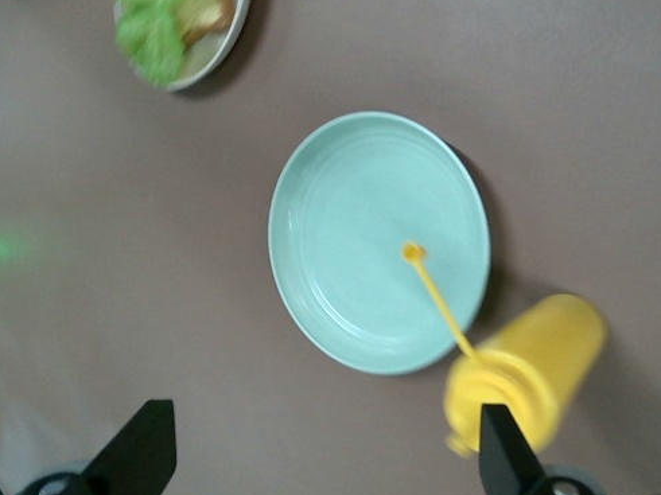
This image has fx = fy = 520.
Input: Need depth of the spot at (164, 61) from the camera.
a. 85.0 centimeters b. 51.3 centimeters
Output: b
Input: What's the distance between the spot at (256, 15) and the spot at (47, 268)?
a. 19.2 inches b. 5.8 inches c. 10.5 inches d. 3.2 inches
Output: a
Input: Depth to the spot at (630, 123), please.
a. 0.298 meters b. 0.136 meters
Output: a
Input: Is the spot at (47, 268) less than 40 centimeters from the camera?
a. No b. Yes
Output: a
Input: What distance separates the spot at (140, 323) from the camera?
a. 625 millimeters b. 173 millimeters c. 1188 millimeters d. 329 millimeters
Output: a
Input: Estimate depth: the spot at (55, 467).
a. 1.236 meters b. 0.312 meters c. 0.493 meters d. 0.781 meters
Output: d
